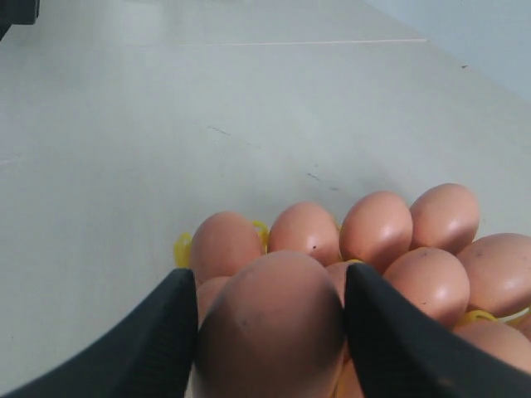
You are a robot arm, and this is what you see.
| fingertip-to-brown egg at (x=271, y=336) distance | 2.2 cm |
